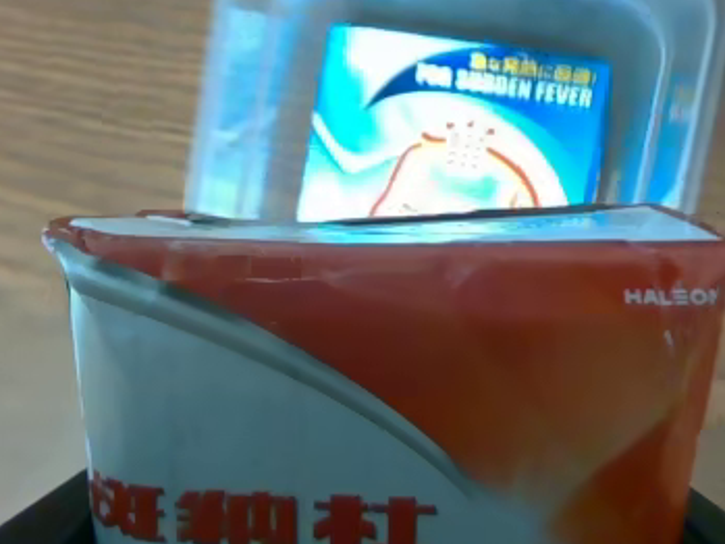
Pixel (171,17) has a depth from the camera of 28.5 cm.
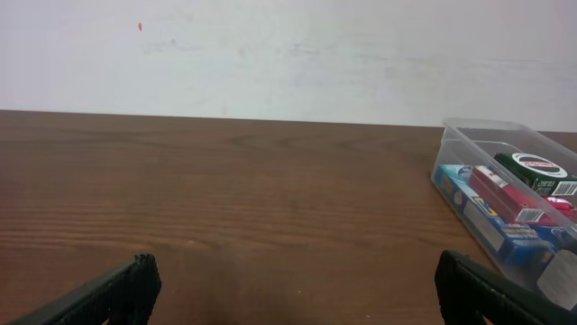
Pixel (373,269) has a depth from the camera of 30.9 cm.
